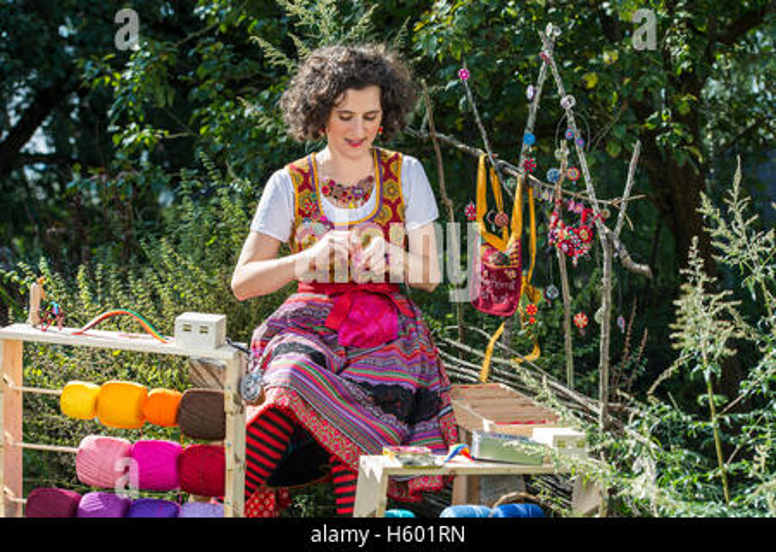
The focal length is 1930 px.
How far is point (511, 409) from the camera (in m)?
5.490
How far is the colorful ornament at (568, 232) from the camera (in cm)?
577.0
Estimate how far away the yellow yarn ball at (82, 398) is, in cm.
470.7
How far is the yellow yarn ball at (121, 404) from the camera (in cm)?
464.1
